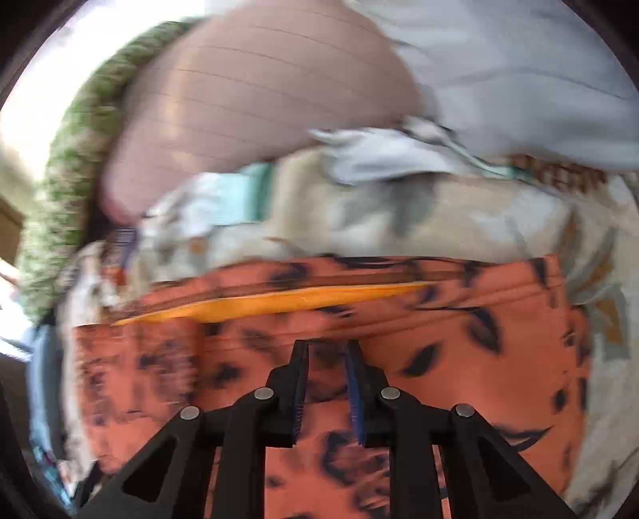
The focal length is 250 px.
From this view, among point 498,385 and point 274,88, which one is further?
point 274,88

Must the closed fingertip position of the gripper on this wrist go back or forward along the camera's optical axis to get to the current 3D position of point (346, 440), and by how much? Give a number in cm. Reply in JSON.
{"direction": "back", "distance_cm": 2.9}

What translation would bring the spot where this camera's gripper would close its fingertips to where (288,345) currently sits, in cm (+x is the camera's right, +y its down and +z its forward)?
(-2.0, -0.2, 0.2)

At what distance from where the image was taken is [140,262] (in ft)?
0.831

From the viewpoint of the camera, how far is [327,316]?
5.25 inches

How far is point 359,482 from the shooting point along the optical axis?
0.294ft

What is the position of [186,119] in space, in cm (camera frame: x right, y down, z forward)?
(-14.6, -17.2, 18.9)

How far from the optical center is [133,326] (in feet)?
0.541

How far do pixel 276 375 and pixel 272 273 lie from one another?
0.081 meters

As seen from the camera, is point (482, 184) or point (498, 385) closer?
point (498, 385)

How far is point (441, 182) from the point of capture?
0.157 m

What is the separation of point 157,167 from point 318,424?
31.0cm

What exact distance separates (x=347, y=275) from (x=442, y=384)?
0.080 m

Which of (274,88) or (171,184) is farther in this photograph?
(171,184)

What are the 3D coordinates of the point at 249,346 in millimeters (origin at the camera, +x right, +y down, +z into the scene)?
(-44, 38, 137)

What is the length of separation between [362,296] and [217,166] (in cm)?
20.9

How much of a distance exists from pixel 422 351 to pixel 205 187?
0.743 ft

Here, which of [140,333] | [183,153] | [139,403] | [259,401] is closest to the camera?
[259,401]

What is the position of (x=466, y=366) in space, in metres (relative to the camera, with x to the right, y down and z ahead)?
(0.070, 0.042, 0.101)

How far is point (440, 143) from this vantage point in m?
0.141

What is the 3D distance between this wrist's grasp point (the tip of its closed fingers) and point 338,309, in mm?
23

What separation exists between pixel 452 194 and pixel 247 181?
167 millimetres

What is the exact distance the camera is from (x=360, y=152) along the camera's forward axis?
0.165m

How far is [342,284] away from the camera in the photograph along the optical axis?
0.456ft

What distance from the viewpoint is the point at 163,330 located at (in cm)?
15.2

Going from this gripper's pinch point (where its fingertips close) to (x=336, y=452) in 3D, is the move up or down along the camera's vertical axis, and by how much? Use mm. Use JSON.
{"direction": "down", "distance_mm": 46}

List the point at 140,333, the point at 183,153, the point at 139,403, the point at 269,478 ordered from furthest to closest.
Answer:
the point at 183,153
the point at 140,333
the point at 139,403
the point at 269,478
